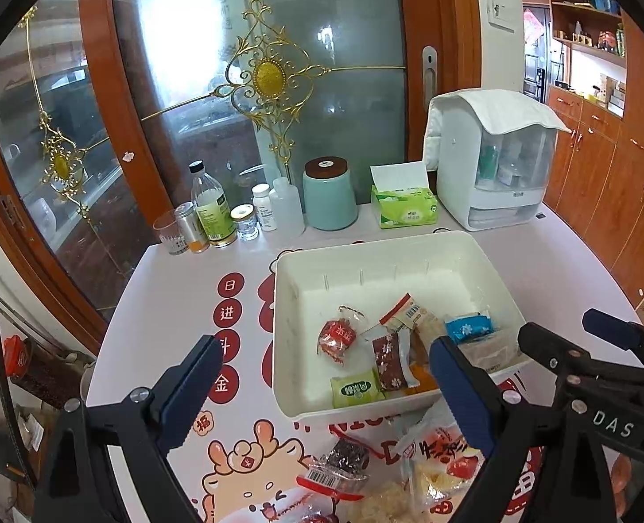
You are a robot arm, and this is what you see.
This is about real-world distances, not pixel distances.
point (158,114) → point (284,222) length ... 0.385 m
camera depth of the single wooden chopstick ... Single wooden chopstick not found
teal canister position in the image ... (329,195)
green tissue box in view ... Yes
white bin (x, y) ... (289,274)
greater camera distance (point (404,130), point (466,462)) ... Point (404,130)
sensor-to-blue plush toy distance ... No blue plush toy in this image
